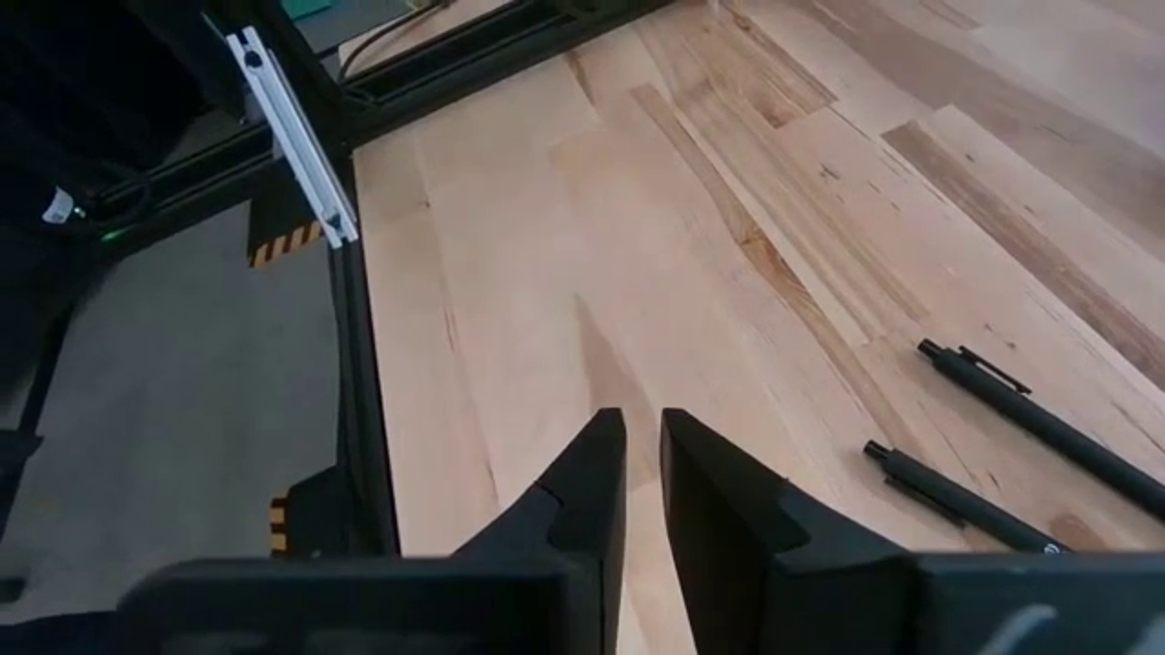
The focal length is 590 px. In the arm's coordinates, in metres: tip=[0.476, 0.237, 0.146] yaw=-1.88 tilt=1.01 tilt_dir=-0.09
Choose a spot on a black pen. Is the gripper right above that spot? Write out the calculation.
Black pen: at (912, 475)
Spot straight below the gripper: (750, 588)
Gap right in the image ≈ 0.067 m
Gap up in the image ≈ 0.035 m
Image right, in the arm's axes = (cos(yaw), sin(yaw)) = (cos(-1.88), sin(-1.88)) = (-0.304, -0.953)
Image up, in the arm's axes = (-sin(yaw), cos(yaw)) = (0.953, -0.304)
Move = gap right × image right + gap up × image up = 0.067 × (-0.304, -0.953) + 0.035 × (0.953, -0.304) = (0.013, -0.074) m
New position = tip + move = (0.476, 0.237) + (0.013, -0.074) = (0.489, 0.163) m
Distance to move = √(0.013² + (-0.074)²) = 0.075 m
Lined up (within 0.02 m)? 0.075 ≥ 0.02, so no
